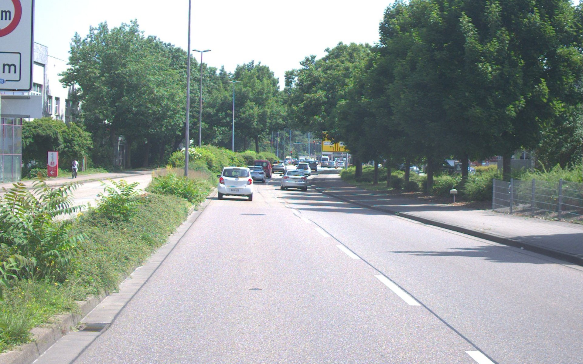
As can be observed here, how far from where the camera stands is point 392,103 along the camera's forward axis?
4665 cm

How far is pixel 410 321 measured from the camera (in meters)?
10.4

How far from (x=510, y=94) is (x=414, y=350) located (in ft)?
96.7

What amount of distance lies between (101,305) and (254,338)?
2.33 meters

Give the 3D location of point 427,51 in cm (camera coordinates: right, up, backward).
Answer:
(517, 472, -3883)

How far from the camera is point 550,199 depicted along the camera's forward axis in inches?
1236

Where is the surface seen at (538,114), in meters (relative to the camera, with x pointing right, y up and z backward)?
(9.01, 2.29, -37.68)

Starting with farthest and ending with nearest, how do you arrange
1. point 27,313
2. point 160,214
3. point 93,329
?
point 160,214 → point 93,329 → point 27,313

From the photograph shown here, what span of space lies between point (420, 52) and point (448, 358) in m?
37.8

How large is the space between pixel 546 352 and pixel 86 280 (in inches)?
195

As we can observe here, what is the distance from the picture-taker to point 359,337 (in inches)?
373

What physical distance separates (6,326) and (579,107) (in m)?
34.7

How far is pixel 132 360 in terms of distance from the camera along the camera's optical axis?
8.26m

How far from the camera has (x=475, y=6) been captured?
125 feet

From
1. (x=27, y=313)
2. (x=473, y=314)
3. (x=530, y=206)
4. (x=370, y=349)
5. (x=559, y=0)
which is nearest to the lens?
(x=27, y=313)

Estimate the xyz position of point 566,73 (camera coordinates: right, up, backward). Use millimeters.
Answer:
(10036, 3785, -37653)

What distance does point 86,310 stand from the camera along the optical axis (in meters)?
9.92

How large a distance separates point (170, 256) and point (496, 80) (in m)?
22.1

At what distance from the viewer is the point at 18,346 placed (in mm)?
7968

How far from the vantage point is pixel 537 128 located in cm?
3827

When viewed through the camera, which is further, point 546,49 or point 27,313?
point 546,49

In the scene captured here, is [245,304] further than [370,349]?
Yes

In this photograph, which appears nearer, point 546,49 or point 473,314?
point 473,314
